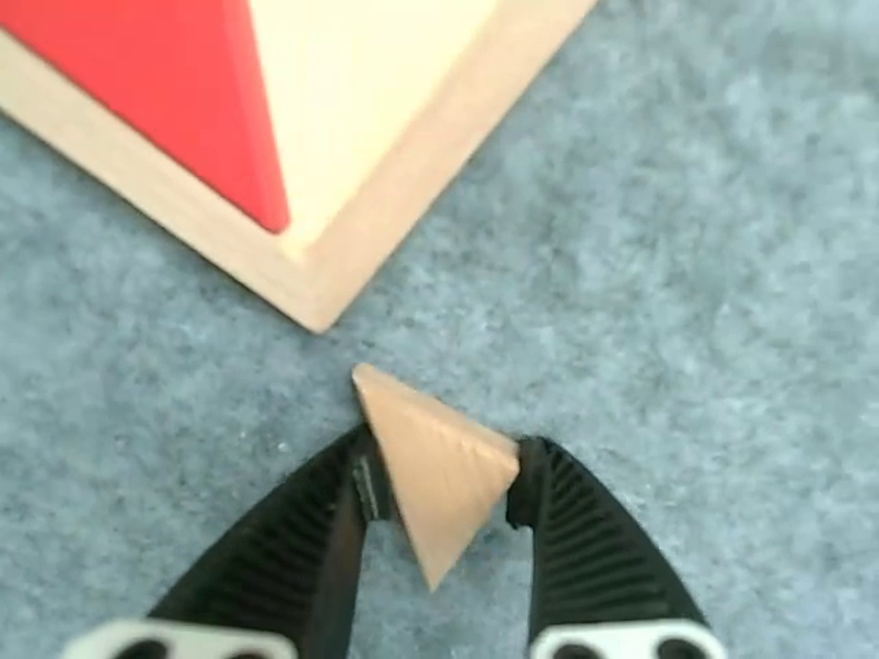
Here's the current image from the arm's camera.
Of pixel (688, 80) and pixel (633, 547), pixel (688, 80) is lower.
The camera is 4 in above the table.
